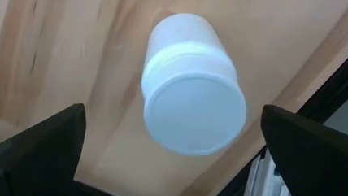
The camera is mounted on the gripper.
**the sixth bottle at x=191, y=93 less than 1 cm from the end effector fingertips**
No

